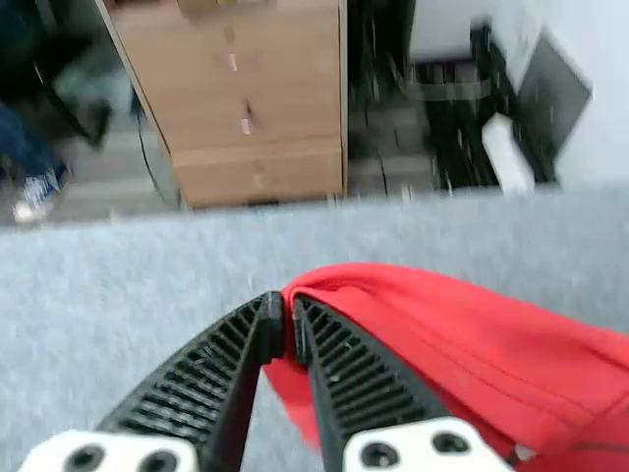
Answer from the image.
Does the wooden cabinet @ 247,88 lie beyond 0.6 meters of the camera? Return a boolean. true
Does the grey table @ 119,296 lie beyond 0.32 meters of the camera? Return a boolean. true
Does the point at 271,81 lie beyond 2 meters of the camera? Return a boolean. false
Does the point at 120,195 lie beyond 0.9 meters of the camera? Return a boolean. true
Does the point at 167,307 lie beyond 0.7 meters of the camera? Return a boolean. false
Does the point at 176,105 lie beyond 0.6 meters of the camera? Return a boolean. true
